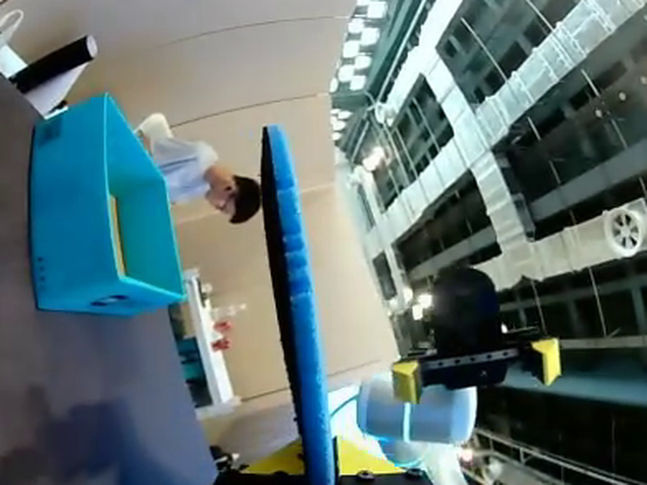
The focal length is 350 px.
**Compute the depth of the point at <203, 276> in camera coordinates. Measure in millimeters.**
2413 millimeters.

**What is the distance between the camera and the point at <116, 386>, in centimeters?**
50.4 centimeters.

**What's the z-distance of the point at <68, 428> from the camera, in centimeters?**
31.6 centimeters.

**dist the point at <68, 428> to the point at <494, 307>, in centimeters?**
52.3 centimeters.

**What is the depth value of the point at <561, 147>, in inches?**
139.9 inches.

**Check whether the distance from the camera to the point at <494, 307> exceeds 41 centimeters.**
No.

